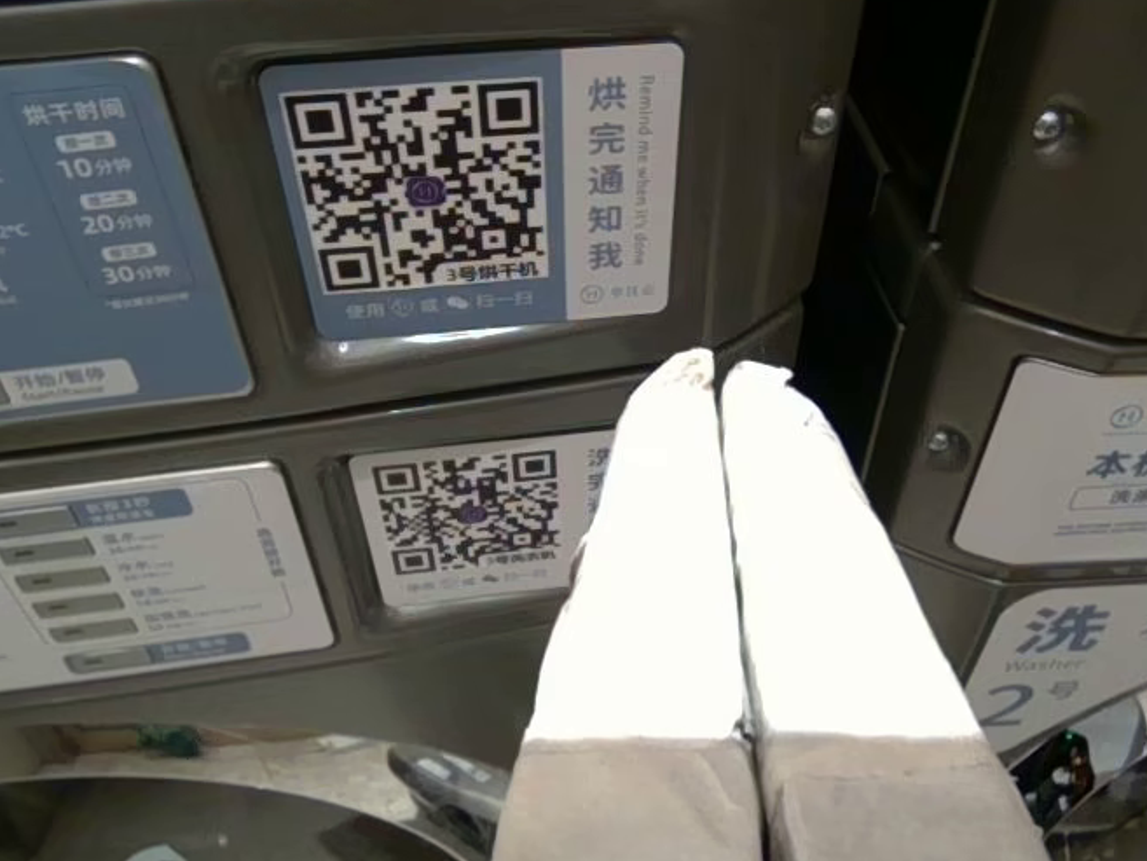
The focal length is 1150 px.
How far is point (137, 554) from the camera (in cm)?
37.4
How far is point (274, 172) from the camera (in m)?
0.280
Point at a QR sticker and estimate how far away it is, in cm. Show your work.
Location: (421, 159)
Edges: (301, 193), (545, 176)
Size in the image = sqrt((545 - 301)^2 + (193 - 176)^2) = 245 px
Real size ≈ 6.1 cm
Depth = focal length * real size / size in the image = 1150 * 6.1 / 245 = 28.6 cm
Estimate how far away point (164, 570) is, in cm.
38.1
